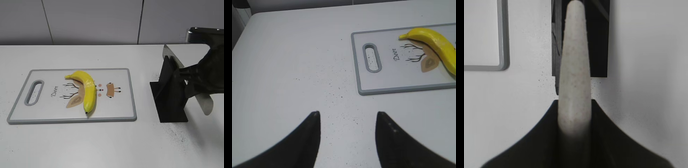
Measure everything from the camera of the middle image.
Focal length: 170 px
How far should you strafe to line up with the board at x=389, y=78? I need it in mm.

About 100 mm to the right.

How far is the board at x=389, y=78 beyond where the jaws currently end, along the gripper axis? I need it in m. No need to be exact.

Estimated 0.28 m.

